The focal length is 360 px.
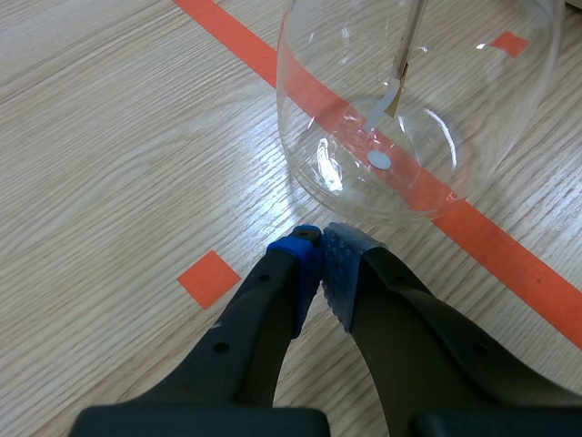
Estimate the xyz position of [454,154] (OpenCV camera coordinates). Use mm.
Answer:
(78, -35, 172)

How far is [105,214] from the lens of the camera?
168 millimetres

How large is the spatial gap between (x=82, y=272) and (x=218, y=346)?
11.8 cm

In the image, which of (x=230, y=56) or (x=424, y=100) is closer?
(x=424, y=100)

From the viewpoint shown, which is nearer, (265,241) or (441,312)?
(441,312)

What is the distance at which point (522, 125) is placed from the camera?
7.00 inches

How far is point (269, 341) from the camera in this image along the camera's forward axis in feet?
0.255

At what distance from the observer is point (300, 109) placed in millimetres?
188

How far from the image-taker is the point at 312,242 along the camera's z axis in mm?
115

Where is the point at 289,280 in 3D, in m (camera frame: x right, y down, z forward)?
(-0.001, 0.015, 0.095)

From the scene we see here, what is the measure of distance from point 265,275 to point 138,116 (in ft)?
0.474

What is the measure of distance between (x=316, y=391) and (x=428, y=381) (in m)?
0.069

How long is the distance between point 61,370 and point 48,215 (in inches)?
2.90

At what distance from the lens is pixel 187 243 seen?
0.524 ft

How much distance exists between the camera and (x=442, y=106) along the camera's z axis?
0.185m

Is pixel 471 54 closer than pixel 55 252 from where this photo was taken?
No

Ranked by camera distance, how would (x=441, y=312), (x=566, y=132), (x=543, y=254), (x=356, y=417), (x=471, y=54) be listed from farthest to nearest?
(x=471, y=54) > (x=566, y=132) > (x=543, y=254) > (x=356, y=417) > (x=441, y=312)

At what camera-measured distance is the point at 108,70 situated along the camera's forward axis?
0.210m

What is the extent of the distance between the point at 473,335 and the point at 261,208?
11.2cm

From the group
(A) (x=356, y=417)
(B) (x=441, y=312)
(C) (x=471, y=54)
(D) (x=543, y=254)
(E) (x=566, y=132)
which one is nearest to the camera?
(B) (x=441, y=312)

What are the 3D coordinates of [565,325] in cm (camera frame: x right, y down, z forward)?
(10.5, 3.8, 13.6)

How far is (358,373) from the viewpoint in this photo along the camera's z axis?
0.133m

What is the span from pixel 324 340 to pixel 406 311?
0.218 feet
